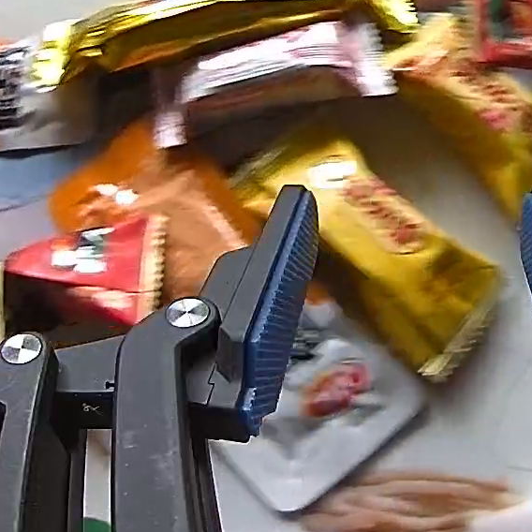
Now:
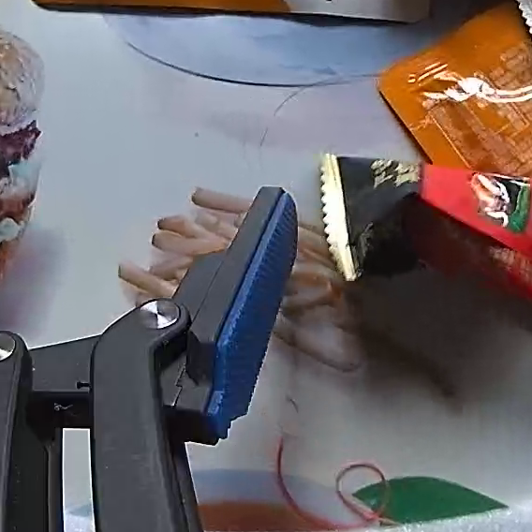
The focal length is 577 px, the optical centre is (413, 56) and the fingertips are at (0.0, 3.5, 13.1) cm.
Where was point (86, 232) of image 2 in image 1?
out of view
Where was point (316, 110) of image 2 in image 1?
[10, 228]
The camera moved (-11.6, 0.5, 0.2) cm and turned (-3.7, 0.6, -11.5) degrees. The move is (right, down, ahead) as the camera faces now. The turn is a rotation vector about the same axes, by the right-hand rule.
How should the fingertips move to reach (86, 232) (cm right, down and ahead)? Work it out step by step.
Same point in image 1: out of view, so can't triangulate
Depth ≈ 11.8 cm
Right of the camera ≈ -7.9 cm
Down from the camera ≈ 4.2 cm
Offset = (right, down, depth) − fingertips = (-7.9, 4.2, 11.8) − (0.0, 3.5, 13.1) = (-7.9, 0.7, -1.3) cm
Is that point where the fingertips would close? no
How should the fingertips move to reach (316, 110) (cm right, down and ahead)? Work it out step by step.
Same point in image 1: (10, 228)
Lens distortion: too large to triangulate
Depth ≈ 14.8 cm
Right of the camera = (x − centre x) × depth / focal length = (316 − 413) × 14.8 / 577 = -2.5 cm
Down from the camera = (y − centre y) × depth / focal length = (110 − 56) × 14.8 / 577 = 1.4 cm
Offset = (right, down, depth) − fingertips = (-2.5, 1.4, 14.8) − (0.0, 3.5, 13.1) = (-2.5, -2.1, 1.7) cm
Is that point where the fingertips would close? no
